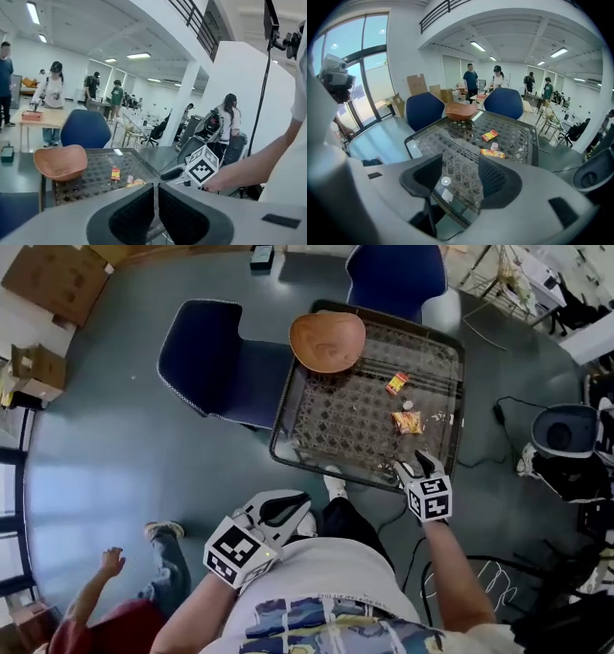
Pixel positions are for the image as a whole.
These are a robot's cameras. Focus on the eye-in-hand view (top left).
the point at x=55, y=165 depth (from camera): 45.0 centimetres
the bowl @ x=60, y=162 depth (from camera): 47.5 centimetres
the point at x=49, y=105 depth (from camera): 164.5 centimetres
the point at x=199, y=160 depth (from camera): 28.6 centimetres
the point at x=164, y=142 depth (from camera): 326.1 centimetres
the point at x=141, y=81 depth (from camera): 547.2 centimetres
